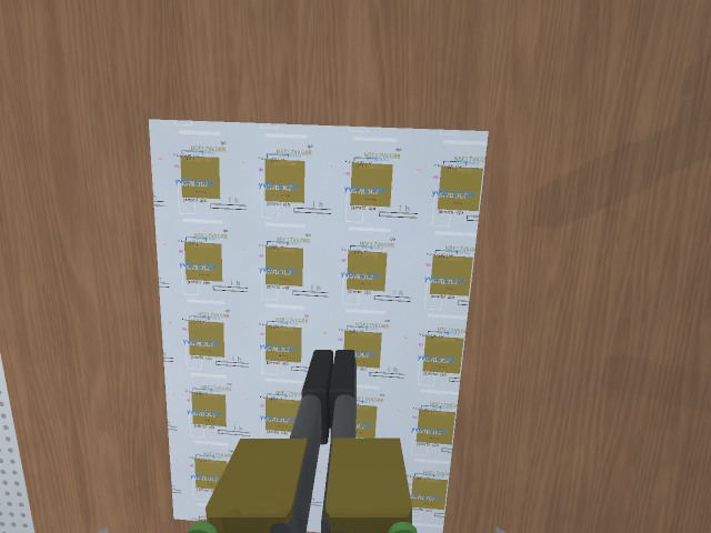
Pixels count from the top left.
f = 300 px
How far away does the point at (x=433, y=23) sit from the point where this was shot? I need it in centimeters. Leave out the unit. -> 17.4
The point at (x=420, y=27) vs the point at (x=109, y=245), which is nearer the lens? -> point at (x=420, y=27)
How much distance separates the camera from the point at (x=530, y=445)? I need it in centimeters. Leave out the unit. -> 21.4
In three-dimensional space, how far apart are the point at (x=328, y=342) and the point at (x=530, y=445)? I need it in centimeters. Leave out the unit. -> 16.1
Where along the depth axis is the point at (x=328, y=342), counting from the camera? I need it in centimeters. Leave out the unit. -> 20.9
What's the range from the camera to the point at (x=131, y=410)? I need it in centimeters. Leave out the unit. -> 22.6
